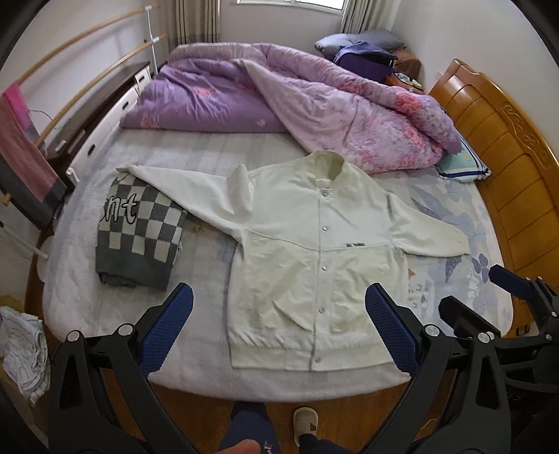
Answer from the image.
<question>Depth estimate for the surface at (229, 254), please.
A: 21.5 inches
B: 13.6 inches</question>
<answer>A: 21.5 inches</answer>
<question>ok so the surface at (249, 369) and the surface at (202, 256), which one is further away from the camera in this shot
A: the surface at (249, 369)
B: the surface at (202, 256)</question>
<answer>B: the surface at (202, 256)</answer>
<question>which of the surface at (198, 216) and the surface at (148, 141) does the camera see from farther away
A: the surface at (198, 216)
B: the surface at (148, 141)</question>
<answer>B: the surface at (148, 141)</answer>
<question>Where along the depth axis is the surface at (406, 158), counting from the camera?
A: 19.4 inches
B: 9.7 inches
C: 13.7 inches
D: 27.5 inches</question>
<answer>D: 27.5 inches</answer>
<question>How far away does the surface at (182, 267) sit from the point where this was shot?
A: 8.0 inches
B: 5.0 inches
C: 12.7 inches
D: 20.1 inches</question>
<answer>D: 20.1 inches</answer>
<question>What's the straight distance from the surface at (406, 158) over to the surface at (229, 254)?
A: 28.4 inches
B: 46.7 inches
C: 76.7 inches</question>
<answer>A: 28.4 inches</answer>
